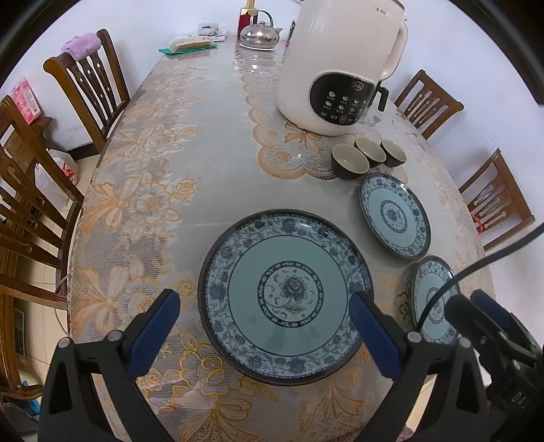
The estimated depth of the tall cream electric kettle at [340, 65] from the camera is 7.9 inches.
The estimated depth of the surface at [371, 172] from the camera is 12.4 inches.
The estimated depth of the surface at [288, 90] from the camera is 11.1 inches.
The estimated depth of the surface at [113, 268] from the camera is 7.2 inches.
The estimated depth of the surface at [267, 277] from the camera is 8.0 inches.
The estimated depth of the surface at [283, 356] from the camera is 6.6 inches.
